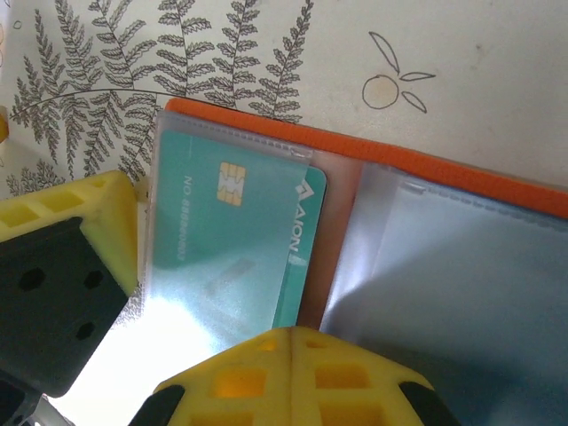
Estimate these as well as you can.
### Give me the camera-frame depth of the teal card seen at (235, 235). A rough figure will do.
0.10 meters.

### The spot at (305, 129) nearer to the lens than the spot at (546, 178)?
Nope.

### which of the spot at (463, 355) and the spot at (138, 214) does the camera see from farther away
The spot at (138, 214).

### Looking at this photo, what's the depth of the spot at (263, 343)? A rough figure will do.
0.08 meters.

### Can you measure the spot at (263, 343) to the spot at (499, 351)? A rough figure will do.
0.05 meters.

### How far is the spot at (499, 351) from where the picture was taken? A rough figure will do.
0.08 meters.

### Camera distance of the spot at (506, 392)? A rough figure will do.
0.08 meters.

